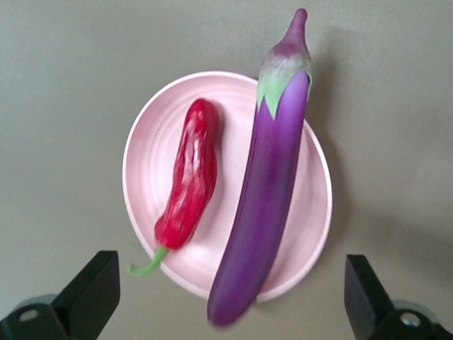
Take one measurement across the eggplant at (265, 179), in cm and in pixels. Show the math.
Actual span ≈ 24.2 cm
Edges: (233, 322), (304, 10)
Apparent span = √((304 − 233)² + (322 − 10)²) = 320 px
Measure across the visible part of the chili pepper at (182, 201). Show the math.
Actual span ≈ 15.2 cm
Edges: (161, 262), (216, 106)
Apparent span = √((216 − 161)² + (262 − 106)²) = 165 px
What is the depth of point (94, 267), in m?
0.13
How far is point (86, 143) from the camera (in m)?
0.41
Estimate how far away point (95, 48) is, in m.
0.40
